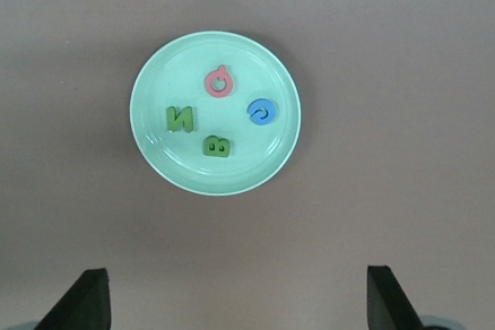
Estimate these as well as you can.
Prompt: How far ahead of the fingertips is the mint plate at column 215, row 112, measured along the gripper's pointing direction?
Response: About 370 millimeters

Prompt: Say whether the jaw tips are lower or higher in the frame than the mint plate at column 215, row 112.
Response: Lower

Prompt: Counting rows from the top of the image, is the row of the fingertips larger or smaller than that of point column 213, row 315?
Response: Smaller

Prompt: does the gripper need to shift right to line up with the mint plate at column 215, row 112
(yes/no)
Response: No

